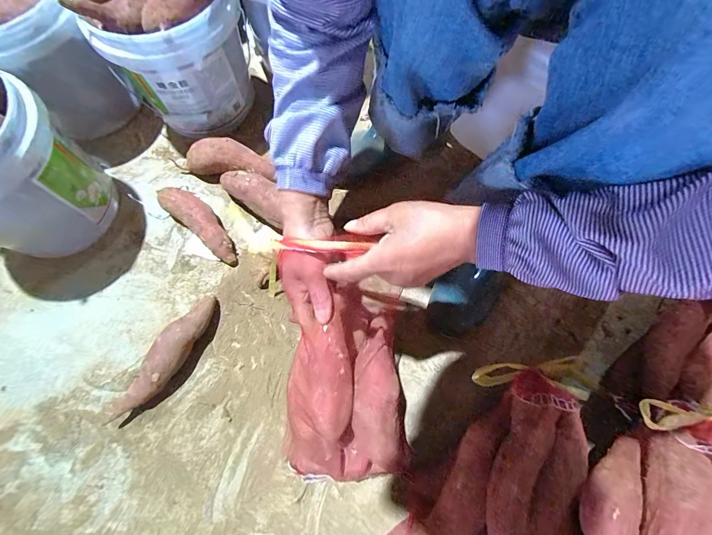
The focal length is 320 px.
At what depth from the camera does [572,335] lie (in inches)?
18.84

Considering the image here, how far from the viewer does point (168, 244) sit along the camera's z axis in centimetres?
51.8

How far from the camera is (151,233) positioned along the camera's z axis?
0.525 meters

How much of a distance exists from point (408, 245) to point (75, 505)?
0.539 metres

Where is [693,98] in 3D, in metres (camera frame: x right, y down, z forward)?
(0.162, -0.081, 0.153)

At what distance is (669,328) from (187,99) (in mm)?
752

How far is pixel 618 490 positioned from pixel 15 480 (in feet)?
2.297

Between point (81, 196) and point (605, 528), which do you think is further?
point (81, 196)

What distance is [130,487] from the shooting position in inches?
16.33

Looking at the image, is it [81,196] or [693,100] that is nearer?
[693,100]

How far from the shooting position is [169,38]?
1.320ft

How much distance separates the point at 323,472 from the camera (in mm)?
409

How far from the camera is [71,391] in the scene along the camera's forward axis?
0.453 meters

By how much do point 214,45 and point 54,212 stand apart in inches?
12.53

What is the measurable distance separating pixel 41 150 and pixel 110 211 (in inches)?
5.80

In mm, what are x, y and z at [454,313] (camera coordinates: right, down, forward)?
(147, 69, 473)

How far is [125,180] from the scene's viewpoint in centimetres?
55.7

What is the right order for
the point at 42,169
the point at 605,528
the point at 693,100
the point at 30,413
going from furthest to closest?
the point at 30,413
the point at 42,169
the point at 605,528
the point at 693,100

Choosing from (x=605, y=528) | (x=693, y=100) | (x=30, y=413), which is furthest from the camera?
(x=30, y=413)

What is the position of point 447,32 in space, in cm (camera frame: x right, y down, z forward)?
(7.0, -17.8, 24.1)

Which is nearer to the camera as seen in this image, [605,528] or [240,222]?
[605,528]

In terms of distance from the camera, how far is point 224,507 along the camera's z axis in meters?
0.405

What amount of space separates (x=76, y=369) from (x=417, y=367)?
49.2 centimetres
